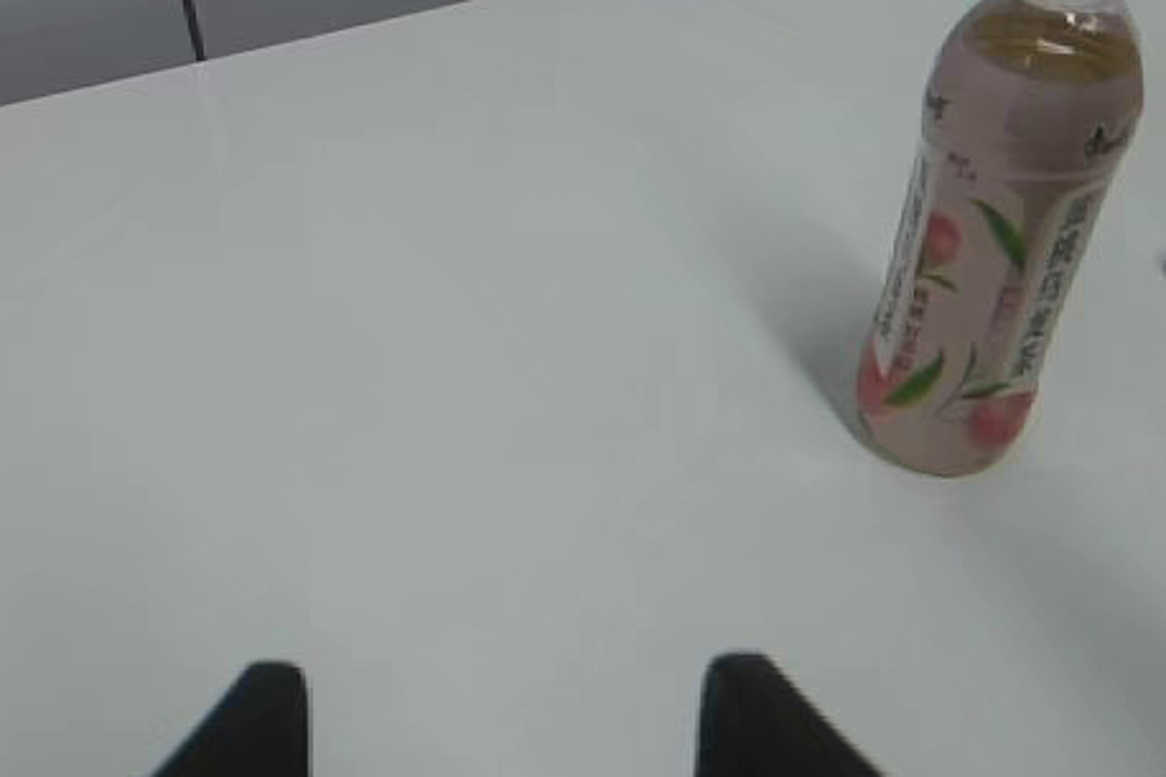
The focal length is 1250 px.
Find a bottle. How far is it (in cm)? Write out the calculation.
Location: (1029, 115)
Edge pixels: (923, 147), (1095, 211)
Span in the image = √((1095 − 923)² + (211 − 147)²) = 184 px
Physical span ≈ 5.6 cm
Depth = focal length × physical span / span in the image = 1250 × 5.6 / 184 = 38.0 cm
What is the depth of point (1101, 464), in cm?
47.2
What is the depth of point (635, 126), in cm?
65.0
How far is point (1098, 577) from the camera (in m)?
0.43
